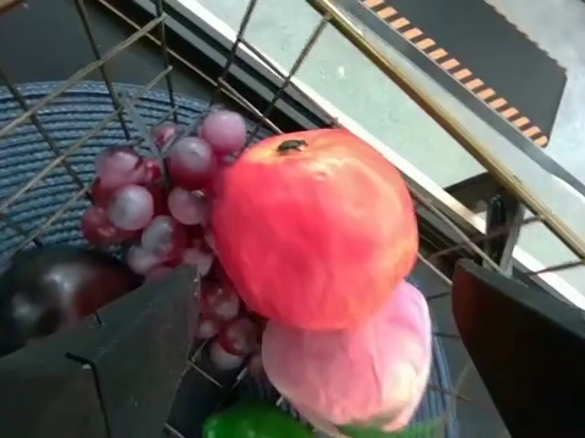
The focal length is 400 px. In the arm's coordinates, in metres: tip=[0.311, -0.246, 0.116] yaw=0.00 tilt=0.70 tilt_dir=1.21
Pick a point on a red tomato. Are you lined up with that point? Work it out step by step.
Red tomato: pixel (315, 229)
Going straight down, the gripper lands at: (317, 288)
Error right in the image ≈ -0.004 m
Error up in the image ≈ 0.017 m
Image right, in the arm's axes = (cos(yaw), sin(yaw)) = (cos(0.00), sin(0.00)) = (1.000, 0.000)
Image up, in the arm's axes = (-sin(yaw), cos(yaw)) = (0.000, 1.000)
Move = error right * image right + error up * image up = -0.004 * (1.000, 0.000) + 0.017 * (0.000, 1.000) = (-0.004, 0.017) m
New position = tip + move = (0.311, -0.246) + (-0.004, 0.017) = (0.307, -0.229) m
Distance to move = sqrt((-0.004)^2 + 0.017^2) = 0.017 m
Lined up (within 0.02 m)? 0.017 < 0.02, so yes
